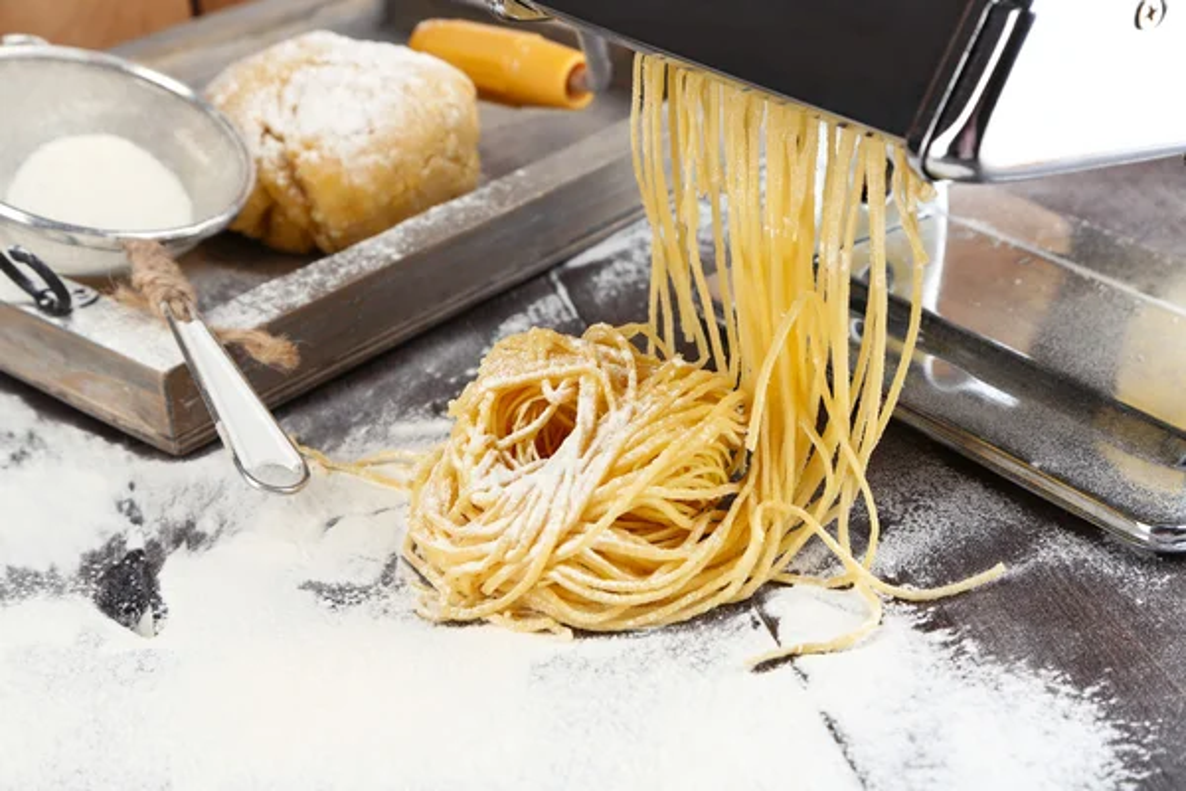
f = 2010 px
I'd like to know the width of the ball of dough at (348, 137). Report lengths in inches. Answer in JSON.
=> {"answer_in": 4.4}
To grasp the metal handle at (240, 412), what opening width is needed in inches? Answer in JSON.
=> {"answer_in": 0.8}
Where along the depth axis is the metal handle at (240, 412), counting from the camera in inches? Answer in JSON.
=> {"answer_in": 31.2}
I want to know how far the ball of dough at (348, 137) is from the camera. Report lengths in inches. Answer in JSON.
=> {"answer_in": 37.7}
